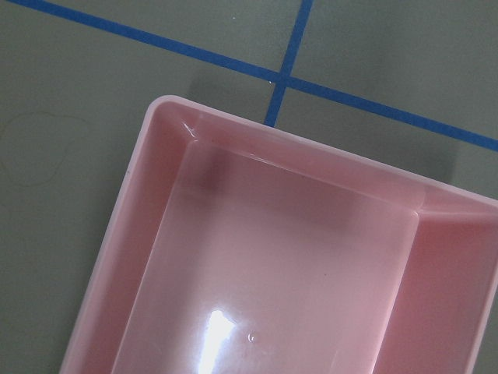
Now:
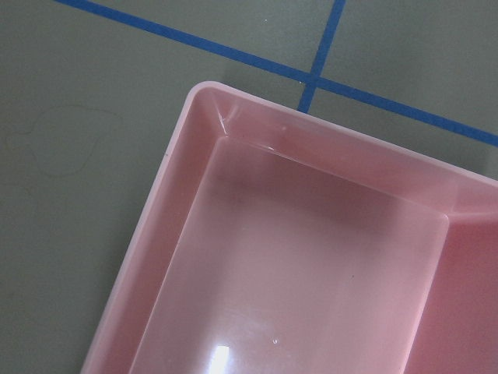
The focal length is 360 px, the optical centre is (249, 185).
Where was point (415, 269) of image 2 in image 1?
[385, 265]
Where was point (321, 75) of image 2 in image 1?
[291, 75]
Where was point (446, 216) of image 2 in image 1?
[415, 212]
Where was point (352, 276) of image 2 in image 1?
[324, 274]
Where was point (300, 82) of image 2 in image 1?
[270, 82]
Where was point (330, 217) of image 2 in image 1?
[302, 217]
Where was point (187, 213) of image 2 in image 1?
[160, 218]
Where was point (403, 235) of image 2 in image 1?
[374, 233]
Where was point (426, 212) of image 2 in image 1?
[396, 209]
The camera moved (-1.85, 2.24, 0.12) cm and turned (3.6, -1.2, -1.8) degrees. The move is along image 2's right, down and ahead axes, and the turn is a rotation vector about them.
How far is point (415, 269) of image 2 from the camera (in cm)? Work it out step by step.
Same point in image 1: (385, 265)
Lens distortion: small
With the camera's turn undone = (385, 265) rotated by (-3.6, 1.2, 1.8) degrees = (393, 294)
Parallax in y = 294 - 269 = 25 px
Pixels from centre = 294 - 185 = 109 px
Depth = (focal length * move down - pixels from centre * move ahead) / parallax = (360 * 2.24 - 109 * 0.12) / 25 = (806.4 - 13.08) / 25 = 793.32 / 25 = 31.7 cm
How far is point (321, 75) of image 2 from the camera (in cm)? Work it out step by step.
Same point in image 1: (291, 75)
Lens distortion: small
With the camera's turn undone = (291, 75) rotated by (-3.6, 1.2, 1.8) degrees = (301, 100)
Parallax in y = 100 - 75 = 25 px
Pixels from centre = 100 - 185 = -85 px
Depth = (focal length * move down - pixels from centre * move ahead) / parallax = (360 * 2.24 - (-85) * 0.12) / 25 = (806.4 - (-10.2)) / 25 = 816.6 / 25 = 32.7 cm
